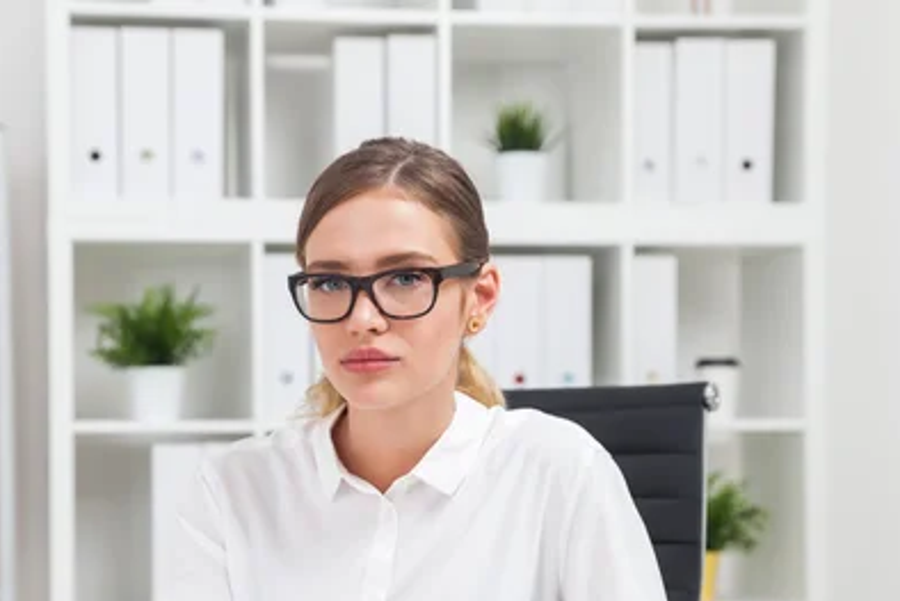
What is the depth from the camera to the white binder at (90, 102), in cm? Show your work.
Opposite edges: (94, 26), (94, 199)
True size across the line of sight ≈ 32.6 cm
Size in pixels = 199 - 26 = 173 px
Focal length ≈ 1470 px
Distance = focal length · true size / size in pixels = 1470 · 32.6 / 173 = 277.0 cm
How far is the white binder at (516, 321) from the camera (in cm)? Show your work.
Opposite edges: (516, 255), (516, 387)
True size across the line of sight ≈ 25.7 cm
Size in pixels = 387 - 255 = 132 px
Distance = focal length · true size / size in pixels = 1470 · 25.7 / 132 = 286.2 cm
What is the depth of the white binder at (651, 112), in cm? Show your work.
Opposite edges: (654, 42), (653, 202)
True size across the line of sight ≈ 31.6 cm
Size in pixels = √((654 - 653)² + (202 - 42)²) = 160 px
Distance = focal length · true size / size in pixels = 1470 · 31.6 / 160 = 290.3 cm
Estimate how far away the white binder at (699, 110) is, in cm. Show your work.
Opposite edges: (699, 38), (699, 203)
True size across the line of sight ≈ 32.5 cm
Size in pixels = 203 - 38 = 165 px
Distance = focal length · true size / size in pixels = 1470 · 32.5 / 165 = 289.5 cm
